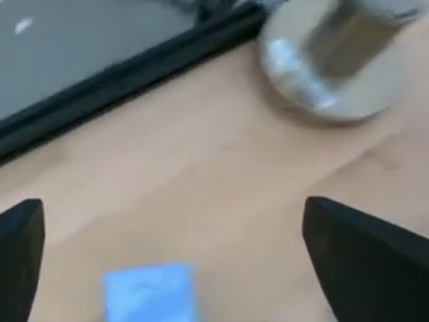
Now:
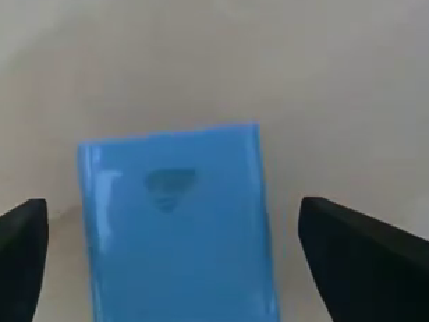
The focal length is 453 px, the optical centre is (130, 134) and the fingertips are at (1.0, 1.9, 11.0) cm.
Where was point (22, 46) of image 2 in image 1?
[72, 232]
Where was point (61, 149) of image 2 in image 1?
[91, 285]
